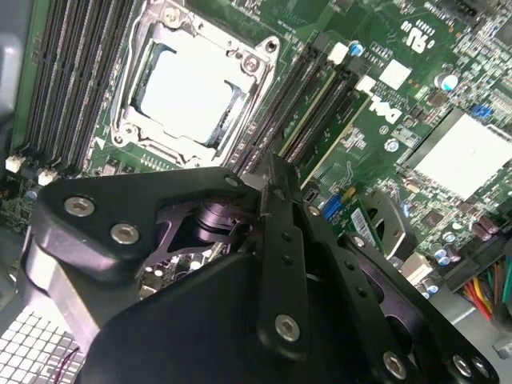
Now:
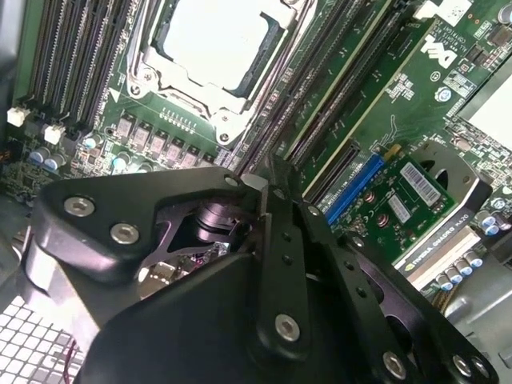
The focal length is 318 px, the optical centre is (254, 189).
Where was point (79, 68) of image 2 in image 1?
[68, 121]
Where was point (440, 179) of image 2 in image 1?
[379, 228]
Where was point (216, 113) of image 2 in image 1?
[190, 160]
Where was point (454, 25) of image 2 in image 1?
[396, 88]
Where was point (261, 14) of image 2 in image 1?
[225, 81]
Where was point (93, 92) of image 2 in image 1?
[81, 140]
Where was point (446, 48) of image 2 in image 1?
[391, 107]
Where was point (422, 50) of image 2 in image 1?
[370, 109]
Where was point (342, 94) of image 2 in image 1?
[301, 144]
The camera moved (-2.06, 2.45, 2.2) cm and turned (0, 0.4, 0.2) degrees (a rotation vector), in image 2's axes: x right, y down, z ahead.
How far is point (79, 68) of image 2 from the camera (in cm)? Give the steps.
In image 1: (68, 121)
Lens distortion: small
With the camera's turn undone = (68, 121) rotated by (0, -0.4, -0.2) degrees = (65, 121)
Parallax in y = 121 - 68 = 53 px
Pixels from centre = 121 - 189 = -68 px
Depth = (focal length * move down - pixels from centre * move ahead) / parallax = (318 * 2.45 - (-68) * 2.2) / 53 = (779.1 - (-149.6)) / 53 = 928.7 / 53 = 17.5 cm
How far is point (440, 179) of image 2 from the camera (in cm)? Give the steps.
In image 1: (379, 228)
Lens distortion: small
With the camera's turn undone = (379, 228) rotated by (0, -0.4, -0.2) degrees = (377, 227)
Parallax in x = 377 - 440 = -63 px
Pixels from centre = 377 - 254 = 123 px
Depth = (focal length * move right - pixels from centre * move ahead) / parallax = (318 * (-2.06) - 123 * 2.2) / (-63) = (-655.08 - 270.6) / (-63) = -925.68 / (-63) = 14.7 cm
